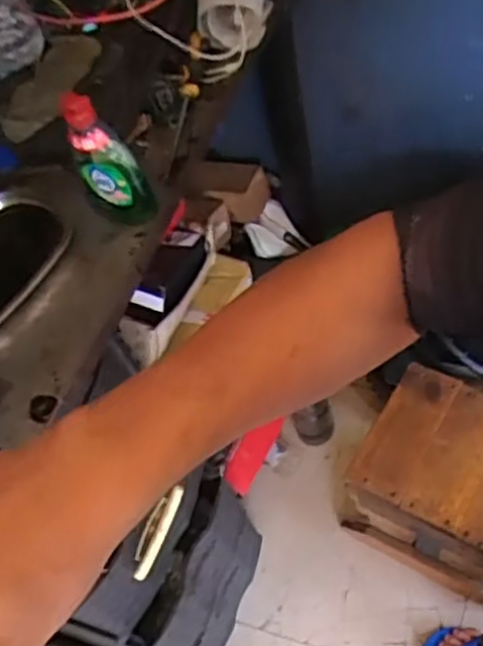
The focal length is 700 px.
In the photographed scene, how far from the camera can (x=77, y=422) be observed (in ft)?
1.085

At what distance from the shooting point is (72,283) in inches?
34.23

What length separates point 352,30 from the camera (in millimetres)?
1156

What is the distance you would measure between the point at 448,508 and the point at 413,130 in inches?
25.54

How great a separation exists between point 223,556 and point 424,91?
88.4cm

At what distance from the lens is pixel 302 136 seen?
1.308 metres

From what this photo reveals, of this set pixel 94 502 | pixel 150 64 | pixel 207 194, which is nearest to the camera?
pixel 94 502

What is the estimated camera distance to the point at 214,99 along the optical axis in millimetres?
979

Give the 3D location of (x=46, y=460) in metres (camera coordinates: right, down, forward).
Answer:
(-0.082, 0.061, 0.316)

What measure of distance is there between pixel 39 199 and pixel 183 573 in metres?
0.610

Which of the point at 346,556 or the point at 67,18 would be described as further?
the point at 346,556

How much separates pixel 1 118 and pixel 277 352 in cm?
73.1

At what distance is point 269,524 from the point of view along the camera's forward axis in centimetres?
149.4

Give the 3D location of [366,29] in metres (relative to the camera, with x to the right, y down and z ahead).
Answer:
(0.203, -0.451, 1.147)

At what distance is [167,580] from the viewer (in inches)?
44.44

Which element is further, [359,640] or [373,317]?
[359,640]

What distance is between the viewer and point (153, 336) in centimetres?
110.2

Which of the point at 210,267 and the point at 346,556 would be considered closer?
the point at 210,267

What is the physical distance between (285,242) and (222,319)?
115.7 cm

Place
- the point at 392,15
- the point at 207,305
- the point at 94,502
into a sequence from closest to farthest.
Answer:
the point at 94,502 → the point at 392,15 → the point at 207,305

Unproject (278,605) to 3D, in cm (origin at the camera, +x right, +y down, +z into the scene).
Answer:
(7.9, 60.2, 143.6)

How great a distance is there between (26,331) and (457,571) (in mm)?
920

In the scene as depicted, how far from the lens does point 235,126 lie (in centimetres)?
133.5
